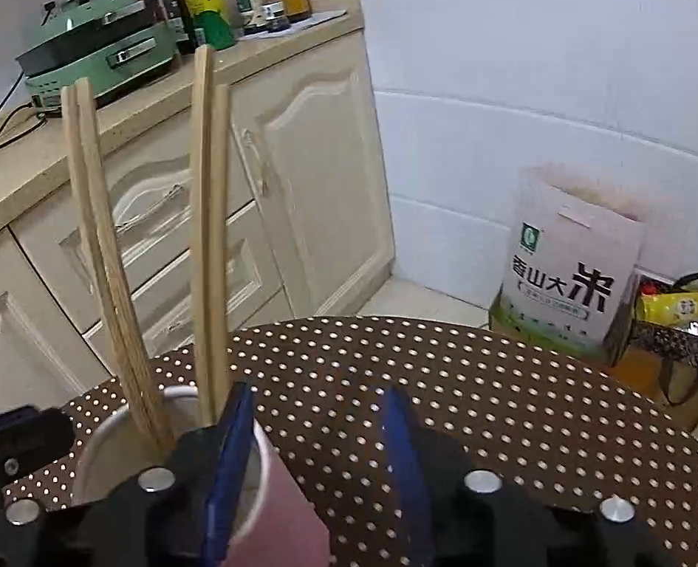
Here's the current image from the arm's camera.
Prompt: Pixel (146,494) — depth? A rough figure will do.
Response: It's about 73 mm away.

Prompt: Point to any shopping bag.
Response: (679,333)

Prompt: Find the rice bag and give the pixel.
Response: (569,265)

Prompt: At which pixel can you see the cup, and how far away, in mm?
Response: (265,561), 128 mm

